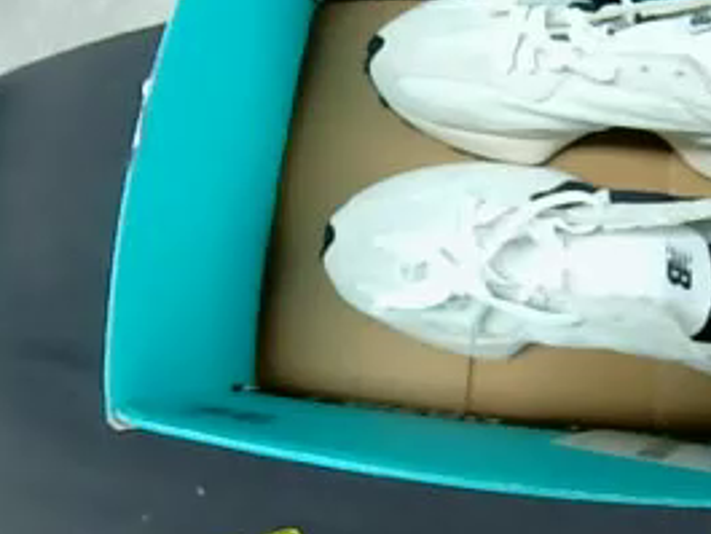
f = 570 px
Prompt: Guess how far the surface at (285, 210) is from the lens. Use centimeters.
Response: It's 37.3 centimeters away.

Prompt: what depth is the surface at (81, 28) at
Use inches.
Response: Close to 18.6 inches.

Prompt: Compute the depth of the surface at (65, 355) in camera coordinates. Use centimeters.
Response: Around 42.3 centimeters.

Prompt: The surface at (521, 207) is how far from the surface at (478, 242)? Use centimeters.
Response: They're about 2.5 centimeters apart.

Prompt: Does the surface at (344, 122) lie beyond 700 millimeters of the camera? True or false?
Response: False

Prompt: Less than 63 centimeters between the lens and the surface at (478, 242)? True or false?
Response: True

